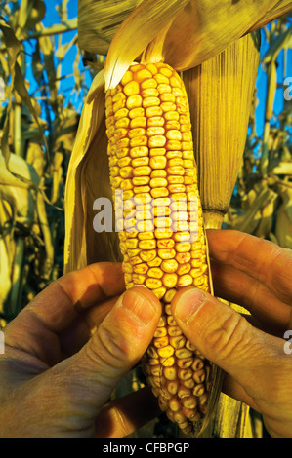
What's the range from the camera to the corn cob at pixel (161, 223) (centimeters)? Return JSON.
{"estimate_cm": 23.1}
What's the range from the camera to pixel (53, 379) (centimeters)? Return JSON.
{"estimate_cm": 20.9}
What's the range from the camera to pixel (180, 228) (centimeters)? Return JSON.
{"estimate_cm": 23.4}
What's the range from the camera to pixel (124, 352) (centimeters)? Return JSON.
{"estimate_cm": 22.0}
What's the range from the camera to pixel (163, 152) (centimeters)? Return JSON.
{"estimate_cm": 23.0}
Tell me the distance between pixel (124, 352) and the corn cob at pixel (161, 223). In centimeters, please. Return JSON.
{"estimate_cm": 6.8}
